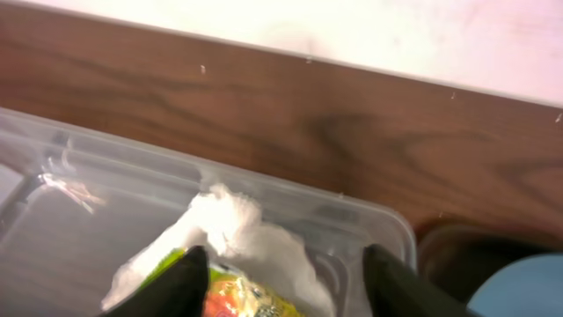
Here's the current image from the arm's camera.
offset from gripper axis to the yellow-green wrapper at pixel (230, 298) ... Left by 0.035 meters, down by 0.096 meters.
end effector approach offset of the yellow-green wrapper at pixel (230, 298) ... 0.059 meters.
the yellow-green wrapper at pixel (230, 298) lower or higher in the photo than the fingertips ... Lower.
